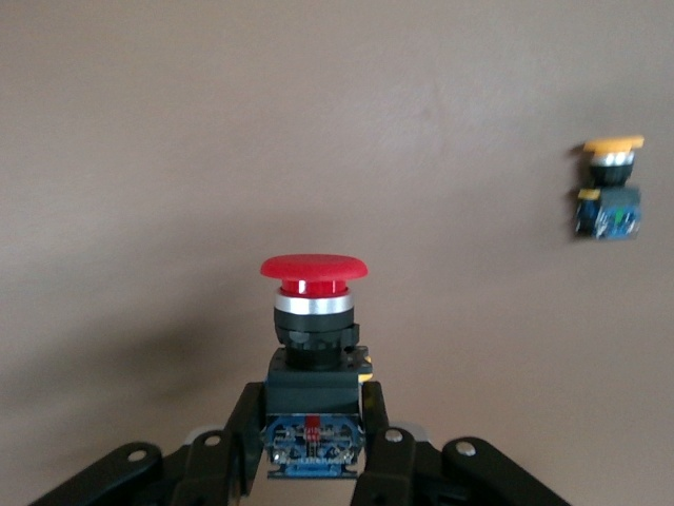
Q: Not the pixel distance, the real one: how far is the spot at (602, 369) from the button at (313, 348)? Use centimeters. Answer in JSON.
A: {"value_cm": 34.9}
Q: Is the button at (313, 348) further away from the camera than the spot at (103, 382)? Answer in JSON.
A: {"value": false}
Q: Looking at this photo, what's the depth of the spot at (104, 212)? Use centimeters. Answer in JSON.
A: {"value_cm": 31.6}
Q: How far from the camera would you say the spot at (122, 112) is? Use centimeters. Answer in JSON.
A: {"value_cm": 30.3}
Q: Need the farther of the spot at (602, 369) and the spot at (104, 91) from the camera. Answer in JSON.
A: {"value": "spot at (602, 369)"}
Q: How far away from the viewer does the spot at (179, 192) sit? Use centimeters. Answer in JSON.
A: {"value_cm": 31.7}
